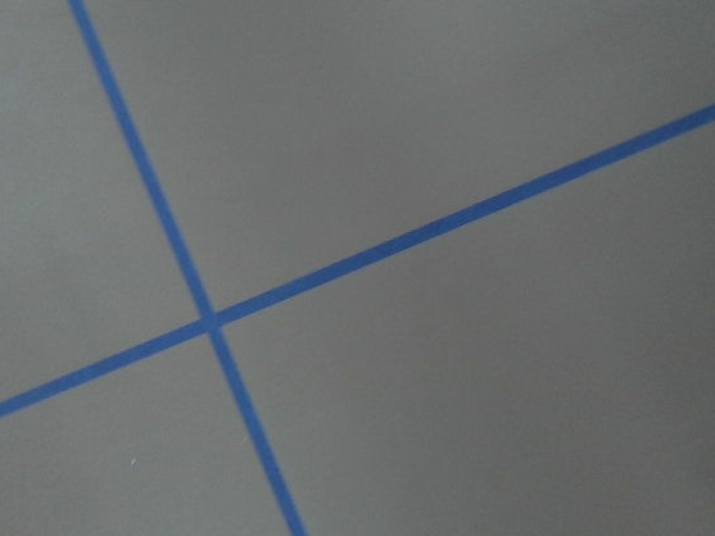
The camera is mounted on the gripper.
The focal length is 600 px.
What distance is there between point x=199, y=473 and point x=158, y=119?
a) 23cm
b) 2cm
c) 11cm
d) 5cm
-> a)
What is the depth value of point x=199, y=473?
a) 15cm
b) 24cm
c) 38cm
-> c)
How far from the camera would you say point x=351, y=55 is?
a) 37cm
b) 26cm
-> a)
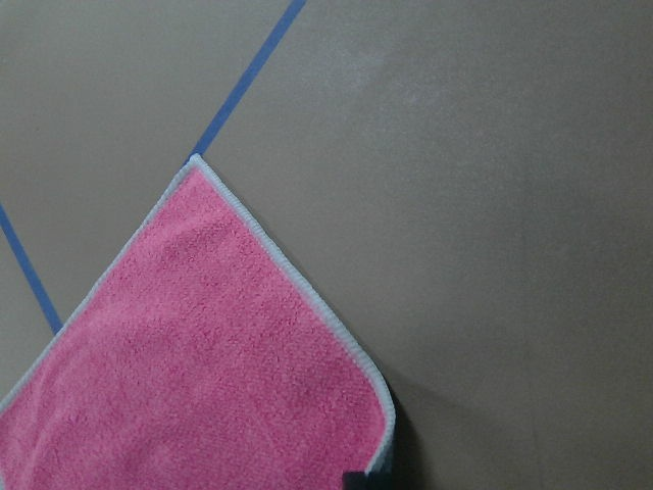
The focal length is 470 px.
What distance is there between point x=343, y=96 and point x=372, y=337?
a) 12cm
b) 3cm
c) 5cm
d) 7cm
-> a)
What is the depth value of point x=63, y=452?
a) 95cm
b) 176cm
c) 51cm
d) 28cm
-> d)
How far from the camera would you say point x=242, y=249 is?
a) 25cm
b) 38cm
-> a)
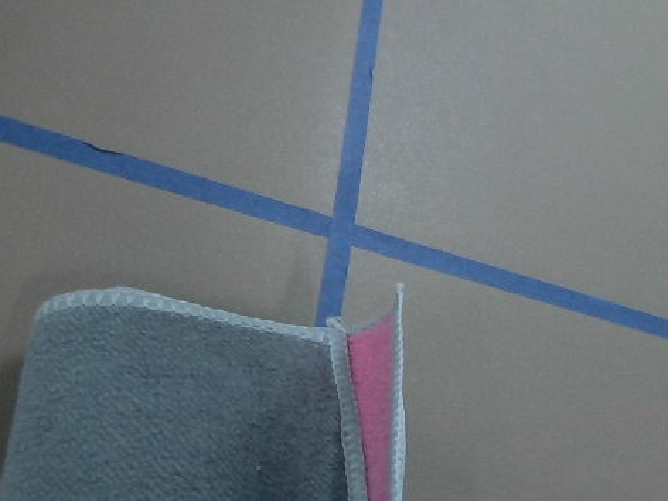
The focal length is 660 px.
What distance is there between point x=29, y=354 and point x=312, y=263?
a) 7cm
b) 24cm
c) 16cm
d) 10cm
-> d)
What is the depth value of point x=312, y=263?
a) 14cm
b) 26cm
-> b)
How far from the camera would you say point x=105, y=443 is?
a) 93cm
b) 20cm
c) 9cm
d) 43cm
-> b)
